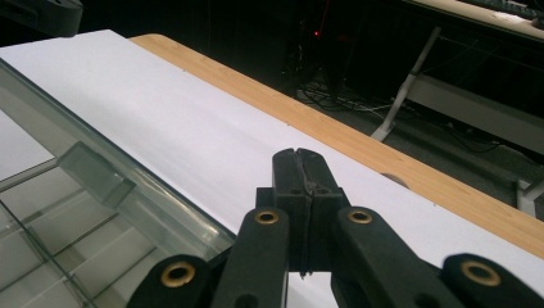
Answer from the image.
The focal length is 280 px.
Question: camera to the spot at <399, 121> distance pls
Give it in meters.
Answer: 1.830 m

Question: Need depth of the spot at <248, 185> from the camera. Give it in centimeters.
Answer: 28.8 cm

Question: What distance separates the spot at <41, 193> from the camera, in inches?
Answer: 8.5 in

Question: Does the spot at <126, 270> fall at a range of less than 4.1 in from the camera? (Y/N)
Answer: N

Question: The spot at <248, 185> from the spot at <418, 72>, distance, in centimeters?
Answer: 142.3 cm

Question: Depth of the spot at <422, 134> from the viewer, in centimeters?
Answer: 176.1 cm

